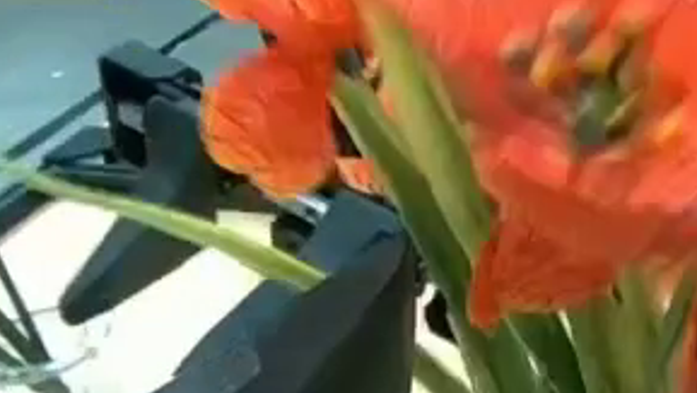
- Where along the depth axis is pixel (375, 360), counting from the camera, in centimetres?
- It's roughly 8.3 cm from the lens.
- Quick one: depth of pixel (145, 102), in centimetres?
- It's roughly 31.1 cm from the lens.
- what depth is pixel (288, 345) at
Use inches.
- It's 3.0 in away.
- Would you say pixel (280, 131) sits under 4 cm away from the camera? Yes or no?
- No
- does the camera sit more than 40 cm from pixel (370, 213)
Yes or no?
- No
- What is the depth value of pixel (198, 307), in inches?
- About 21.1 in from the camera.
